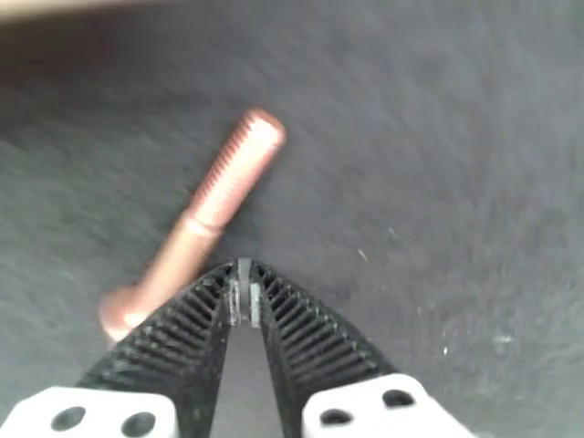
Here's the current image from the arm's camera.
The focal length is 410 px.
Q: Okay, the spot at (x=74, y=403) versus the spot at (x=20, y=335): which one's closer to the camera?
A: Pretty sure it's the spot at (x=74, y=403).
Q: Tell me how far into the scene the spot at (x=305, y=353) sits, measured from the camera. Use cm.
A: It's roughly 8.7cm from the lens.
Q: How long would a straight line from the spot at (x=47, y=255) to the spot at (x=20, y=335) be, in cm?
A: About 4.5cm.
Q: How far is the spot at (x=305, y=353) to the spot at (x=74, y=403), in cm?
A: 4.3cm
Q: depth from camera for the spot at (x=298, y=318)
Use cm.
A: Roughly 9.8cm from the viewpoint.
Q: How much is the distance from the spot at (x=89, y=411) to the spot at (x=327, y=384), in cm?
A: Roughly 4.2cm in a straight line.
